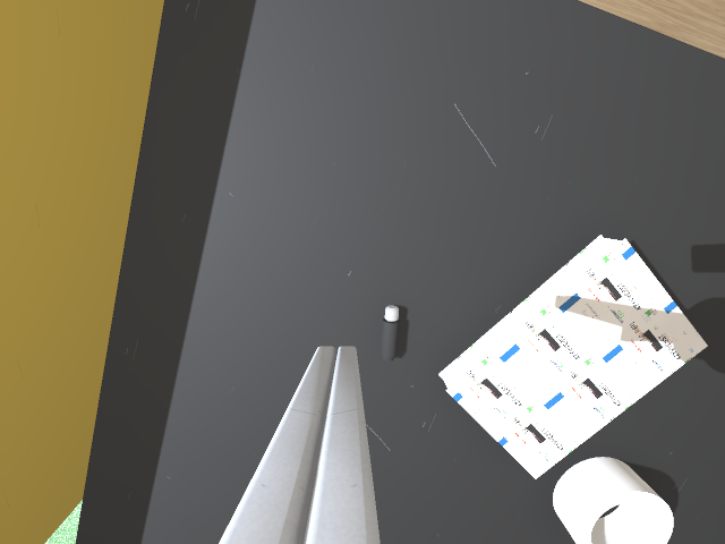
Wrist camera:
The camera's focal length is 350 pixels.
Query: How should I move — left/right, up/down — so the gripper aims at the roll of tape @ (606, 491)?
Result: 26.3 cm to the right and 25.1 cm down should do it.
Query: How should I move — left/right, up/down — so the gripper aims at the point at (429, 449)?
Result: 8.3 cm to the right and 22.9 cm down should do it.
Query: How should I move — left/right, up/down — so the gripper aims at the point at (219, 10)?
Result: 11.3 cm to the left and 20.1 cm up should do it.
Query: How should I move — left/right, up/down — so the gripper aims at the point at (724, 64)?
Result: 33.5 cm to the right and 16.7 cm up should do it.
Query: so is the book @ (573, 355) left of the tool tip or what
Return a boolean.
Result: False
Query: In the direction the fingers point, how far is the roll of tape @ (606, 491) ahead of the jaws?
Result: Roughly 19.3 cm.
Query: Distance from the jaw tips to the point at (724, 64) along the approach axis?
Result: 24.4 cm.
